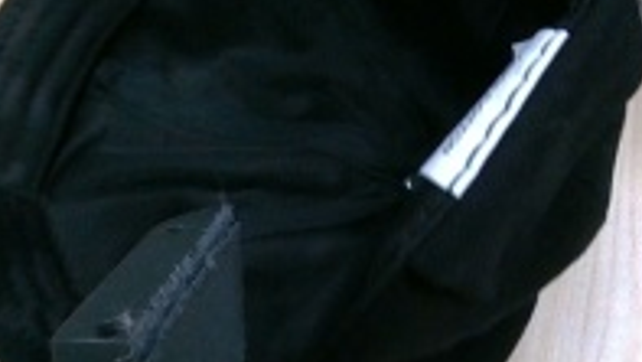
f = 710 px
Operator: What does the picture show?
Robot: A piece of black fabric with a white label attached lies on a pale wooden surface, with a dark gripper finger in view at the lower left.
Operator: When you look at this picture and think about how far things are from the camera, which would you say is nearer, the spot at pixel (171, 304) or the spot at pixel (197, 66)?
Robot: The spot at pixel (171, 304)
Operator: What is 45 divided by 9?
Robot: 45 divided by 9 is 5.
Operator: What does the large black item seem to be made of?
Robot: It seems to be made of fabric.
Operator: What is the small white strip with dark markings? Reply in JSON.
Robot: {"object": "label"}
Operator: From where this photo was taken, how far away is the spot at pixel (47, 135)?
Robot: 9.5 inches
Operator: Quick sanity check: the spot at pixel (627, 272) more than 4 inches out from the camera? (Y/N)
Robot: Y
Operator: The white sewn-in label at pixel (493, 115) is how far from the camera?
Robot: 4.9 inches
